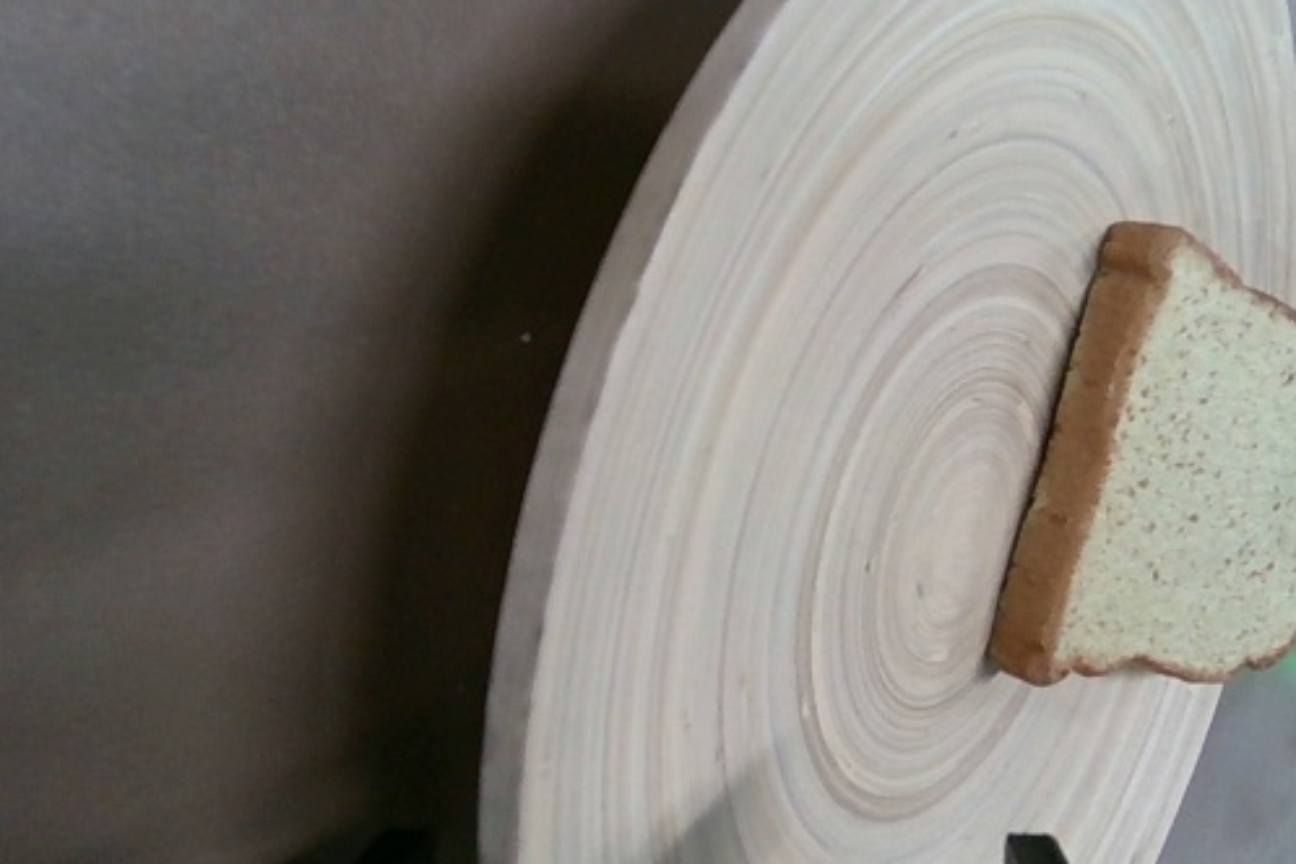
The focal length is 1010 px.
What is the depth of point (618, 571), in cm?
12.1
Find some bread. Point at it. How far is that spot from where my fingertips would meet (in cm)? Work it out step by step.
Where the fingertips would meet: at (722, 858), depth: about 16.4 cm
Bread: at (1185, 519), depth: about 26.9 cm
Forward = object depth - fingertip depth = 26.9 - 16.4 = 10.5 cm
Right of the fingertips: about 11.7 cm
Down from the fingertips: about -5.1 cm
Straight-line distance = sqrt(forward^2 + right^2 + down^2) = sqrt(10.5^2 + 11.7^2 + (-5.1)^2) = 16.5 cm
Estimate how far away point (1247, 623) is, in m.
0.304
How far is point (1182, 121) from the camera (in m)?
0.246
